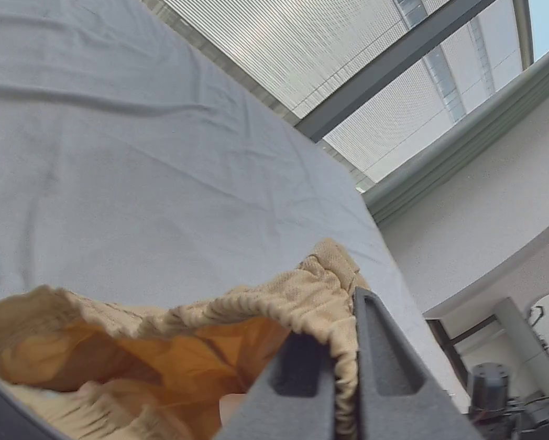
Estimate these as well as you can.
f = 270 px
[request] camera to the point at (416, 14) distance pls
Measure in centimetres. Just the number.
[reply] 99.9
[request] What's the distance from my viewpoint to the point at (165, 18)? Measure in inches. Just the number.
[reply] 35.1
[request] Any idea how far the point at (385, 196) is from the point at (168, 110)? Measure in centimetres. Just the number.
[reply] 158.6
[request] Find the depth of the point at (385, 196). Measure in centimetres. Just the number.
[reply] 180.2
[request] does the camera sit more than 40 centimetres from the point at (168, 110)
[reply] yep
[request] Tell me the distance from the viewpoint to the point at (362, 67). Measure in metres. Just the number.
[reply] 1.237
